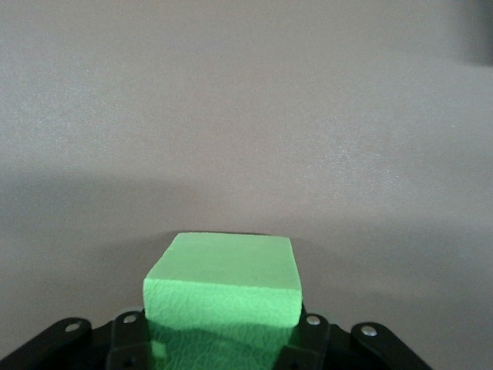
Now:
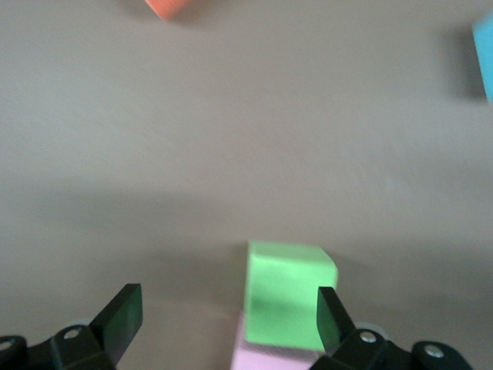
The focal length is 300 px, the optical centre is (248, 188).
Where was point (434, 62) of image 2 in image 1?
out of view
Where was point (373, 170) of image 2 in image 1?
[361, 155]
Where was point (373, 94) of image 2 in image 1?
[360, 44]
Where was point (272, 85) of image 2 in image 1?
[212, 26]
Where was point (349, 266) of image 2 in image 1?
[330, 293]
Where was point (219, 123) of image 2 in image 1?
[131, 85]
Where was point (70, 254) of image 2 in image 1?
out of view
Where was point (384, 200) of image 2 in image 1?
[377, 197]
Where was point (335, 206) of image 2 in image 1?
[309, 208]
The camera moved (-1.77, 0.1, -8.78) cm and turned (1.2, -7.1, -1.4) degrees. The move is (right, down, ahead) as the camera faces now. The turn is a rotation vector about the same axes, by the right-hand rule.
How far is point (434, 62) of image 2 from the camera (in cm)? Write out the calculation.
In image 1: out of view, so can't triangulate
Depth ≈ 25.2 cm
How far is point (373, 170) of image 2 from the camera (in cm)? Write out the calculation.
In image 1: (361, 155)
Lens distortion: small
Corrected for the turn = (361, 155) rotated by (-1.2, 7.1, 1.4) degrees = (406, 163)
Shift in x = 406 - 373 = 33 px
Pixels from centre = 406 - 248 = 158 px
Depth = (focal length × move right - pixels from centre × move ahead) / shift = (300 × (-1.77) - 158 × (-8.78)) / 33 = (-531 - (-1387.24)) / 33 = 856.24 / 33 = 25.9 cm
